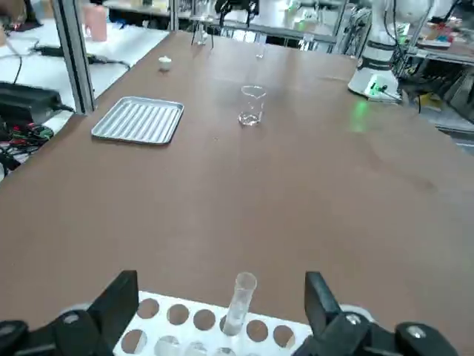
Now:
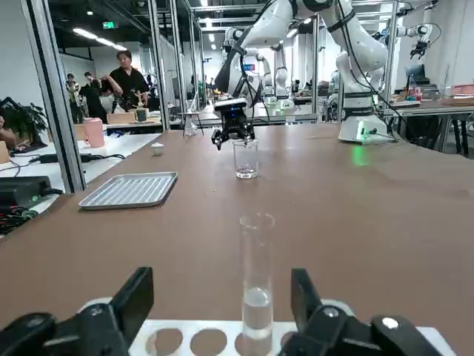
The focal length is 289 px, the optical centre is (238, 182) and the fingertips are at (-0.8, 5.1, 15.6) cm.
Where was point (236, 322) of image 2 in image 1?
[223, 308]
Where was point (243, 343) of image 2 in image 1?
[225, 323]
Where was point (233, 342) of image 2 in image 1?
[219, 322]
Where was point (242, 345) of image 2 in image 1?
[224, 324]
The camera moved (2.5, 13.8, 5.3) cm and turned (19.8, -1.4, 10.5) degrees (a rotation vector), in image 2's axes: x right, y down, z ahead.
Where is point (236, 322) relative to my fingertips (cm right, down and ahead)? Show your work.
Match in image 1: (223, 308)
Lens distortion: small
With the camera's turn undone = (223, 308) rotated by (-19.8, 1.4, -10.5) degrees = (267, 454)
Disparity in y = 454 - 322 = 132 px
Pixels from centre = 454 - 182 = 272 px
Depth = (focal length * move down - pixels from centre * move ahead) / disparity = (289 * 13.8 - 272 * 5.3) / 132 = (3988.2 - 1441.6) / 132 = 2546.6 / 132 = 19.3 cm
Right of the camera ≈ -0.1 cm
Down from the camera ≈ 9.5 cm
Offset = (right, down, depth) - fingertips = (-0.1, 9.5, 19.3) - (-0.8, 5.1, 15.6) = (0.7, 4.4, 3.7) cm
Is that point where the fingertips would close? no
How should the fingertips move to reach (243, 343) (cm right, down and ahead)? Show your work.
Match in image 1: (225, 323)
Lens distortion: small
With the camera's turn undone = (225, 323) rotated by (-19.8, 1.4, -10.5) degrees = (274, 478)
Disparity in y = 478 - 343 = 135 px
Pixels from centre = 478 - 182 = 296 px
Depth = (focal length * move down - pixels from centre * move ahead) / disparity = (289 * 13.8 - 296 * 5.3) / 135 = (3988.2 - 1568.8) / 135 = 2419.4 / 135 = 17.9 cm
Right of the camera = (x - centre x) * depth / focal length = (243 - 238) * 17.9 / 289 = 0.3 cm
Down from the camera = (y - centre y) * depth / focal length = (343 - 182) * 17.9 / 289 = 10.0 cm
Offset = (right, down, depth) - fingertips = (0.3, 10.0, 17.9) - (-0.8, 5.1, 15.6) = (1.1, 4.9, 2.3) cm
Is that point where the fingertips would close? no
